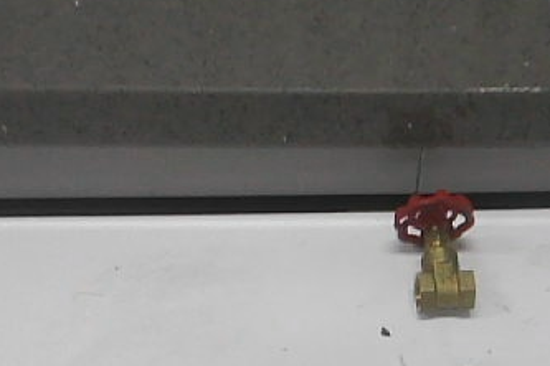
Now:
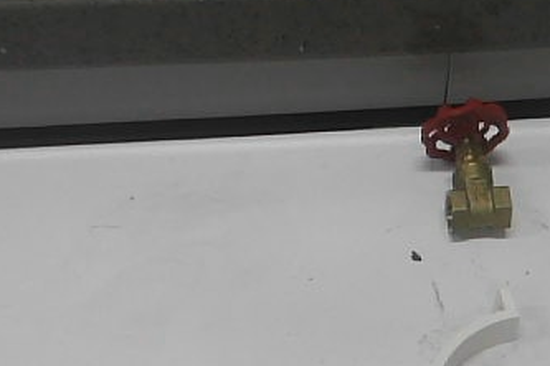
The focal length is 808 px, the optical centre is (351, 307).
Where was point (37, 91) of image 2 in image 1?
[33, 166]
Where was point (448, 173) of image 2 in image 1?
[417, 257]
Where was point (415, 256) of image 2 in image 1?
[384, 332]
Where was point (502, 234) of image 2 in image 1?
[467, 315]
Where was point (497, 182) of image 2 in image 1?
[463, 266]
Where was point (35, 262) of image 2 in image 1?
[21, 326]
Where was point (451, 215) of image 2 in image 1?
[420, 295]
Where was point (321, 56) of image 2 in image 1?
[302, 146]
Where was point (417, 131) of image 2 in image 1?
[389, 216]
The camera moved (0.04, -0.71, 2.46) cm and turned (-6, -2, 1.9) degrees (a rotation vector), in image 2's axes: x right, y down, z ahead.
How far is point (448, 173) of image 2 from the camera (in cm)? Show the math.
Match in image 1: (417, 257)
Lens distortion: small
With the camera's turn undone = (417, 257) rotated by (6, 2, -1.9) degrees = (443, 168)
Parallax in x = 443 - 448 = -5 px, too small to triangulate
Depth ≈ 48.9 cm
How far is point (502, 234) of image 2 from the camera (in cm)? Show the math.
Match in image 1: (467, 315)
Lens distortion: small
With the camera's turn undone = (467, 315) rotated by (6, 2, -1.9) degrees = (495, 226)
Parallax in y = 226 - 234 = -8 px, too small to triangulate
Depth ≈ 45.8 cm
